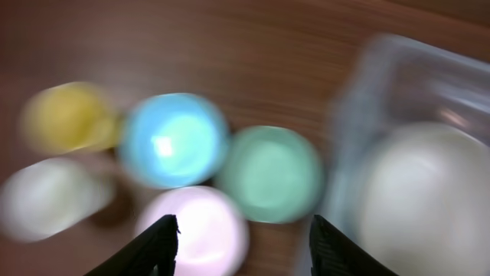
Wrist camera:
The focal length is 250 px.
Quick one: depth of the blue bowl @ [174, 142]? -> 35.6 centimetres
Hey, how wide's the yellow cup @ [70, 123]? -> 7.8 centimetres
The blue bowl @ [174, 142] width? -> 14.4 centimetres
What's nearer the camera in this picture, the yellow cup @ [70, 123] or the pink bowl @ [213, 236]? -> the yellow cup
